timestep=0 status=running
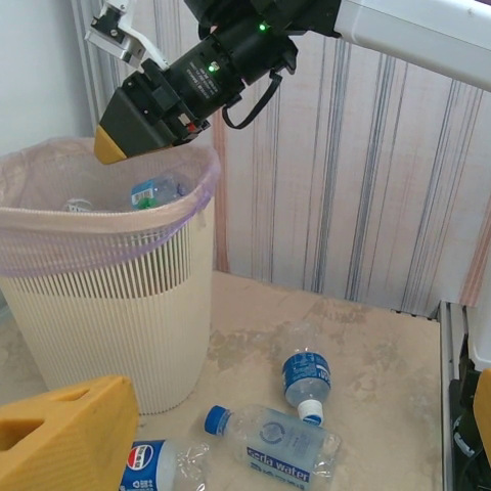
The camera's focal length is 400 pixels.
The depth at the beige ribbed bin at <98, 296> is 16 in.
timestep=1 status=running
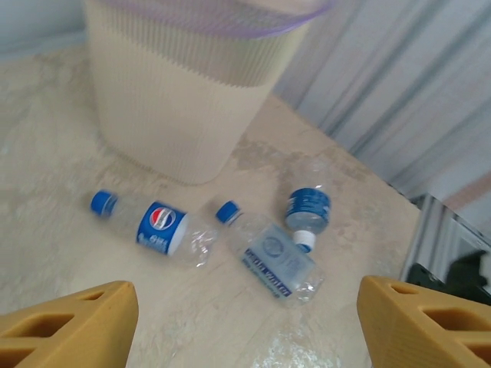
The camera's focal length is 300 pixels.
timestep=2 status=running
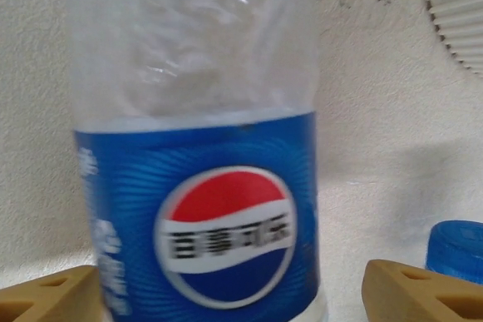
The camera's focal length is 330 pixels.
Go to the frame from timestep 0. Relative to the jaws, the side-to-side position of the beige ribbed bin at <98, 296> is 8 in to the left.
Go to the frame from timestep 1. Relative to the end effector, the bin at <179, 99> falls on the left.
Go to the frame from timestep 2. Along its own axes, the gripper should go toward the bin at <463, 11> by 3 in to the right and 3 in up.
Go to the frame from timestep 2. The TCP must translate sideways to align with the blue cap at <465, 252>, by 3 in to the right.
